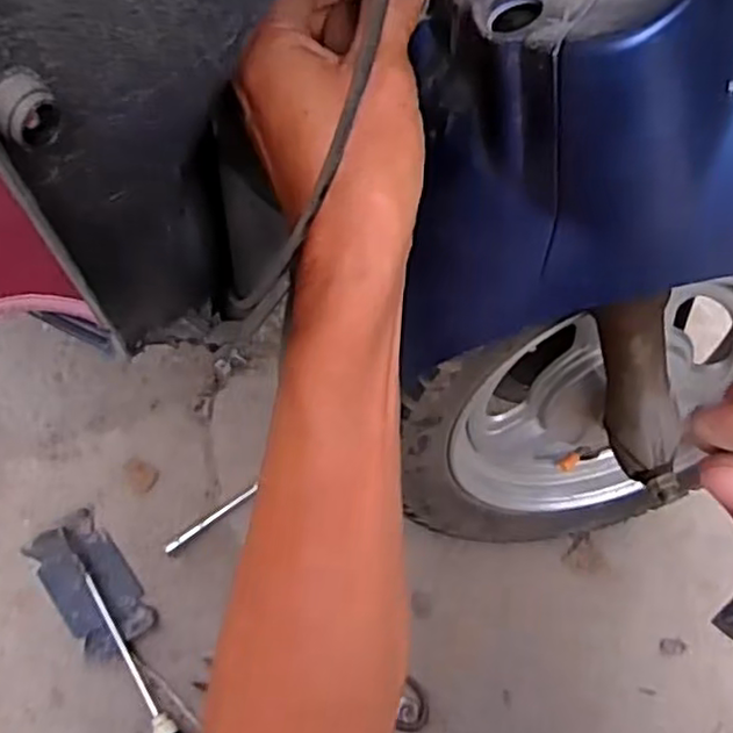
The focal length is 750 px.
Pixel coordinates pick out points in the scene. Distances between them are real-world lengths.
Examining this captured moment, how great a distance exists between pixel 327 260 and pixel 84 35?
11.2 centimetres

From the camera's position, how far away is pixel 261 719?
316 millimetres

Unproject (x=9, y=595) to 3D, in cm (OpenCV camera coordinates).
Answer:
(-33.0, 21.2, 69.2)

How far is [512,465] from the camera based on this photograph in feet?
2.056

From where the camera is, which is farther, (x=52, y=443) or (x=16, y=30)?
(x=52, y=443)

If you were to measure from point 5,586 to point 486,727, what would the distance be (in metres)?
0.459

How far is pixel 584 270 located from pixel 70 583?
575mm

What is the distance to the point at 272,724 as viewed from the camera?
316 mm

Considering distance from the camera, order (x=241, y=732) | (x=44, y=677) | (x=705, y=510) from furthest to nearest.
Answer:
(x=705, y=510)
(x=44, y=677)
(x=241, y=732)

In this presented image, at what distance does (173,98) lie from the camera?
24.9 centimetres

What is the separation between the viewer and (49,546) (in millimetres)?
703

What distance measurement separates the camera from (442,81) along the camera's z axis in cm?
33.1

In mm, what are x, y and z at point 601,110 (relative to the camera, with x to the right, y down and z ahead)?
(86, -93, 277)

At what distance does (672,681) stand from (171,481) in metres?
0.514

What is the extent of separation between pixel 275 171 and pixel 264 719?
229 millimetres

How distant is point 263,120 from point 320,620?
0.671 ft

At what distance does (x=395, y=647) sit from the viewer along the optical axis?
338 mm

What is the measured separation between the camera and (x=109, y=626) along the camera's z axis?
675mm

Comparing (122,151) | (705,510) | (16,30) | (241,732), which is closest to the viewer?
(16,30)

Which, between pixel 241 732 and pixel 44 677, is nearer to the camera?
pixel 241 732

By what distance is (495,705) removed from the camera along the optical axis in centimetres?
66.5

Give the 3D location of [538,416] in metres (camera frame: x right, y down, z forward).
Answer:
(0.132, 0.038, 0.573)

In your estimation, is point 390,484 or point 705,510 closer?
point 390,484
